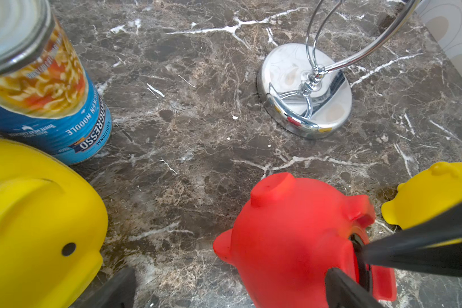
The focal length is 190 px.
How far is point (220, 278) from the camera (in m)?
0.189
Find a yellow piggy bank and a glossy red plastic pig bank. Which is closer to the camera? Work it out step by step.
Yellow piggy bank: at (33, 218), depth: about 9.6 cm
Glossy red plastic pig bank: at (300, 224), depth: about 11.7 cm
Compare the depths: 9.6 < 11.7
Closer to the camera: yellow piggy bank
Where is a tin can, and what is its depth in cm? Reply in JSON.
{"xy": [29, 96], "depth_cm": 11.7}
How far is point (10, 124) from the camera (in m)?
0.124
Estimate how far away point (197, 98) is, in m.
0.248
